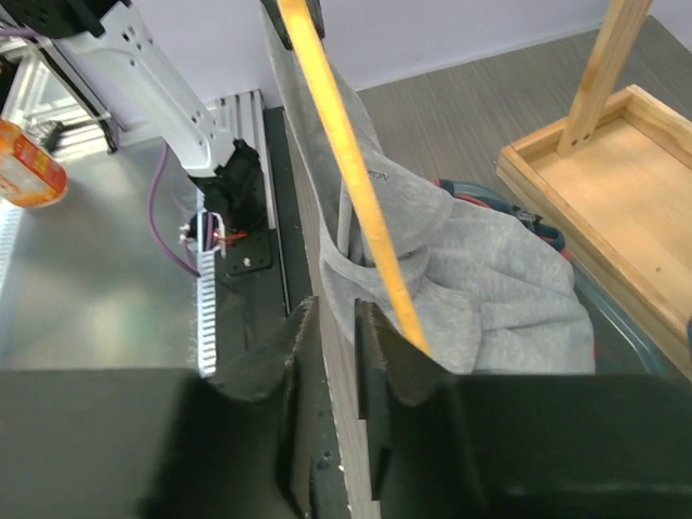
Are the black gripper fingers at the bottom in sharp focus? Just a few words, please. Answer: No, they look blurry.
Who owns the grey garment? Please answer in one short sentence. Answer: The photo can't tell us who owns it.
Depth check: is point (x=634, y=271) in front of the spot located at (x=606, y=183) from the camera's point of view? Answer: Yes.
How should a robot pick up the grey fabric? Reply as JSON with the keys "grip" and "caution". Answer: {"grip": "pinch a fold of the cloth and lift slowly", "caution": "keep it from snagging on nearby objects"}
